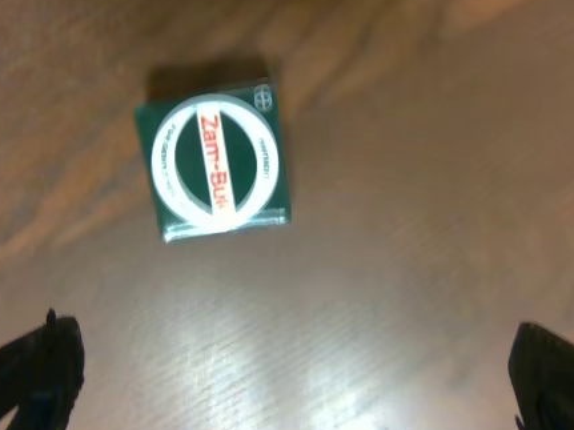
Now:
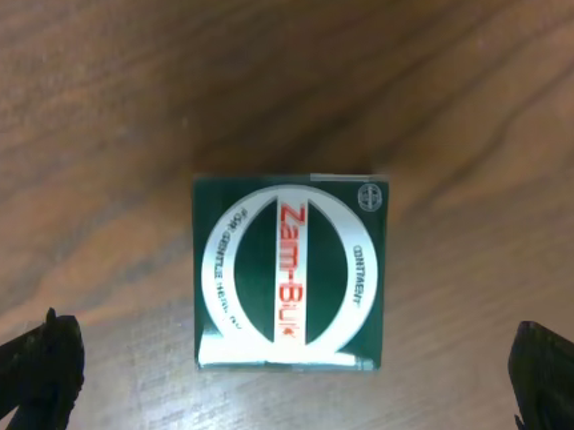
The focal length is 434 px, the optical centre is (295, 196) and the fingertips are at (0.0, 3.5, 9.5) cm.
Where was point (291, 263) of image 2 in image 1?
[215, 157]
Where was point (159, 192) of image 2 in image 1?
[111, 124]
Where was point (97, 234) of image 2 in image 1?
[71, 165]
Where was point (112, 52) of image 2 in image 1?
[49, 19]
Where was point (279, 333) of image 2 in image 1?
[215, 208]
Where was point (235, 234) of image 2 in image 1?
[170, 144]
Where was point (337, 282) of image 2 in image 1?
[250, 165]
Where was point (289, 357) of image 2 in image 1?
[227, 224]
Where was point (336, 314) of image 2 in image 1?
[253, 187]
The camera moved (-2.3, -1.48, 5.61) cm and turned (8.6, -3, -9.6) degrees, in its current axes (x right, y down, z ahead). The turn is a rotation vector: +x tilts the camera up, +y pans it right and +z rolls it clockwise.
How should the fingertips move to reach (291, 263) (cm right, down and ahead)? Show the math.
Same point in image 1: (215, 157)
Lens distortion: small
With the camera's turn undone = (215, 157) rotated by (-8.6, 3, 9.6) degrees = (241, 211)
Disparity in y = 211 - 263 = -52 px
Pixels from centre = 211 - 196 = 15 px
Depth = (focal length · move down - pixels from centre · move ahead) / disparity = (434 · (-1.48) - 15 · 5.61) / (-52) = (-642.32 - 84.15) / (-52) = -726.47 / (-52) = 14.0 cm
Right of the camera = (x - centre x) · depth / focal length = (291 - 295) · 14.0 / 434 = -0.1 cm
Down from the camera = (y - centre y) · depth / focal length = (263 - 196) · 14.0 / 434 = 2.2 cm
Offset = (right, down, depth) - fingertips = (-0.1, 2.2, 14.0) - (0.0, 3.5, 9.5) = (-0.1, -1.3, 4.5) cm
Between the fingers? no
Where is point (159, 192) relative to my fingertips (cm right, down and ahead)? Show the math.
Same point in image 1: (111, 124)
Lens distortion: small
With the camera's turn undone = (111, 124) rotated by (-8.6, 3, 9.6) degrees = (149, 164)
Disparity in y = 164 - 192 = -28 px
Pixels from centre = 164 - 196 = -32 px
Depth = (focal length · move down - pixels from centre · move ahead) / disparity = (434 · (-1.48) - (-32) · 5.61) / (-28) = (-642.32 - (-179.52)) / (-28) = -462.8 / (-28) = 16.5 cm
Right of the camera = (x - centre x) · depth / focal length = (159 - 295) · 16.5 / 434 = -5.2 cm
Down from the camera = (y - centre y) · depth / focal length = (192 - 196) · 16.5 / 434 = -0.2 cm
Offset = (right, down, depth) - fingertips = (-5.2, -0.2, 16.5) - (0.0, 3.5, 9.5) = (-5.2, -3.7, 7.0) cm
Between the fingers? no
